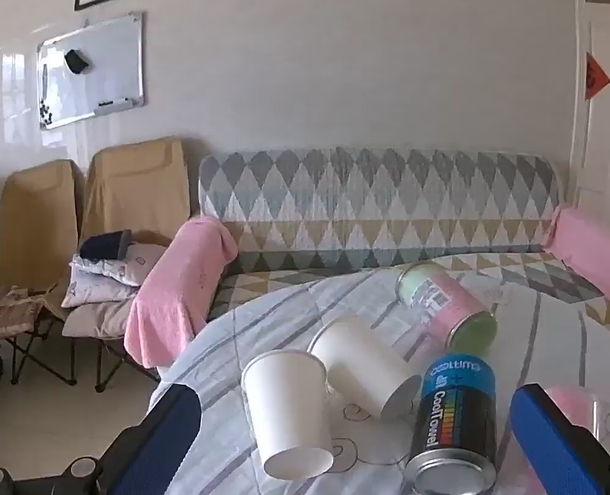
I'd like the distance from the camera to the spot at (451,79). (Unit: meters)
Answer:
1.43
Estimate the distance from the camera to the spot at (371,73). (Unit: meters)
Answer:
1.42
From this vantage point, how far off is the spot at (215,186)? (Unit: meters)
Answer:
1.38
